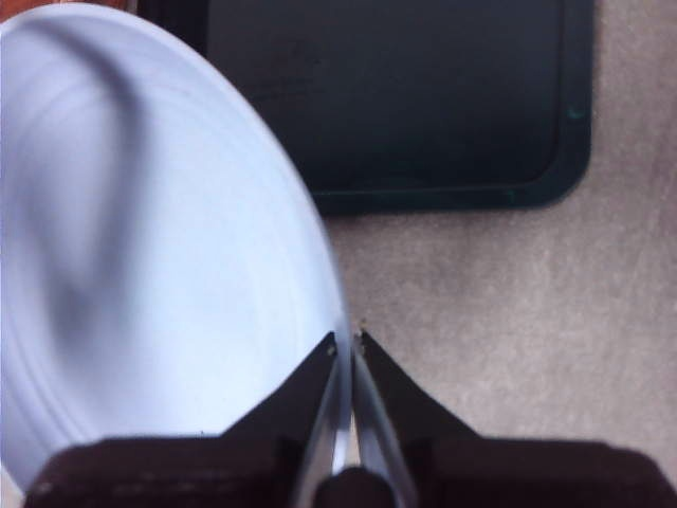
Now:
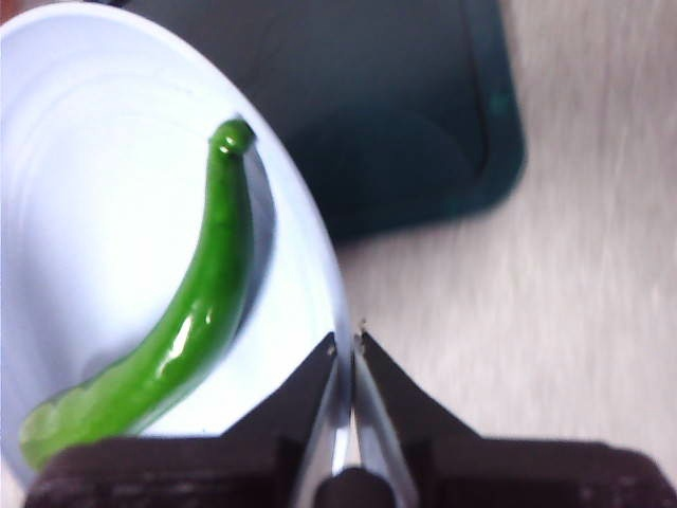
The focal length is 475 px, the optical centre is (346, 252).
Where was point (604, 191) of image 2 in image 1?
[650, 209]
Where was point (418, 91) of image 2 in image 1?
[503, 92]
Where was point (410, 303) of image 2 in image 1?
[451, 277]
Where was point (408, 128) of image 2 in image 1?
[487, 122]
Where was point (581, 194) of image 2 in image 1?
[629, 208]
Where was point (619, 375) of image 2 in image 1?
[629, 371]
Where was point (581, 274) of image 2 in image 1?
[614, 277]
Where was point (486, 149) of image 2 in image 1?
[554, 153]
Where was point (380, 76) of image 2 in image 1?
[471, 73]
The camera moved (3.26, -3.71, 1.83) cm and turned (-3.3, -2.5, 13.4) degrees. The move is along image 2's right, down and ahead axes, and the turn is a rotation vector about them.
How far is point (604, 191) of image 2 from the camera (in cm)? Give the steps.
In image 1: (650, 209)
Lens distortion: small
Without the rotation = (650, 209) rotated by (3.3, 2.5, -13.4) degrees = (661, 105)
Disparity in y = 105 - 191 = -86 px
Pixels from centre = 105 - 252 = -147 px
Depth = (focal length * move down - pixels from centre * move ahead) / disparity = (475 * (-3.71) - (-147) * 1.83) / (-86) = (-1762.25 - (-269.01)) / (-86) = -1493.24 / (-86) = 17.4 cm
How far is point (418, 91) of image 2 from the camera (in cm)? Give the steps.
In image 1: (503, 92)
Lens distortion: small
Without the rotation = (503, 92) rotated by (3.3, 2.5, -13.4) degrees = (484, 23)
Disparity in y = 23 - 91 = -68 px
Pixels from centre = 23 - 252 = -229 px
Depth = (focal length * move down - pixels from centre * move ahead) / disparity = (475 * (-3.71) - (-229) * 1.83) / (-68) = (-1762.25 - (-419.07)) / (-68) = -1343.18 / (-68) = 19.8 cm
